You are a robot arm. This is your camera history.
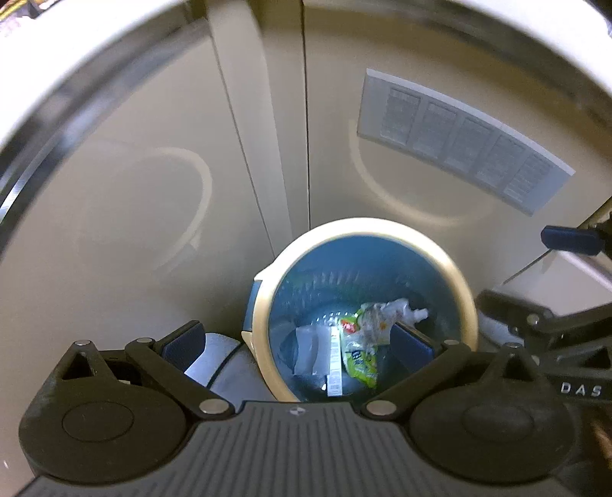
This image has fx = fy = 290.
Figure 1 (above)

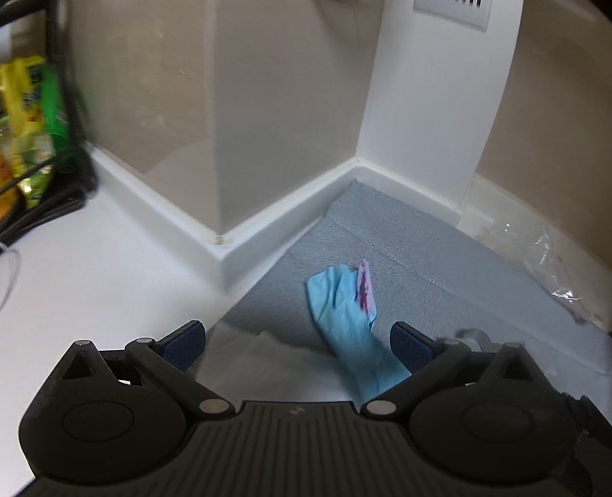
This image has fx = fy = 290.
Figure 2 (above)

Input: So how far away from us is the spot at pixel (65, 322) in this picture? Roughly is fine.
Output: Somewhere near 20 centimetres.
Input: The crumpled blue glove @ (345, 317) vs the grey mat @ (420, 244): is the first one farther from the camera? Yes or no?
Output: no
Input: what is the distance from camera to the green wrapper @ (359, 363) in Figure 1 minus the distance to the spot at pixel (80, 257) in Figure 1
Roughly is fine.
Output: Around 36 centimetres deeper.
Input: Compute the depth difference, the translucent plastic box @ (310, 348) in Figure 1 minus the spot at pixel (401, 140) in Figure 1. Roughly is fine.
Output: Something like 26 centimetres.
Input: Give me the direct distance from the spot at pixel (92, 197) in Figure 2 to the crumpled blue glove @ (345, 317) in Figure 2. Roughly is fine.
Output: Estimated: 39 centimetres.
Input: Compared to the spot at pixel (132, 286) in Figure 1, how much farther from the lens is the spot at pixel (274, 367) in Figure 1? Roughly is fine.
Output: It's 9 centimetres farther away.
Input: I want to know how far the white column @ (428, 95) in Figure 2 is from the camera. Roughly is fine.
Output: Around 25 centimetres.
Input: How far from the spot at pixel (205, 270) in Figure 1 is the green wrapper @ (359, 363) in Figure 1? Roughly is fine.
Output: Best guess: 35 centimetres.
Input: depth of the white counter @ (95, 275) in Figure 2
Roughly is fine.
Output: Close to 25 centimetres.
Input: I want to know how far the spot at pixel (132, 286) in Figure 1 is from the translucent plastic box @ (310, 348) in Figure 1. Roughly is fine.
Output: Around 39 centimetres.
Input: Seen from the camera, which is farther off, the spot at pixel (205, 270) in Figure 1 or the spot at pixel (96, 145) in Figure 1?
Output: The farther one is the spot at pixel (205, 270) in Figure 1.
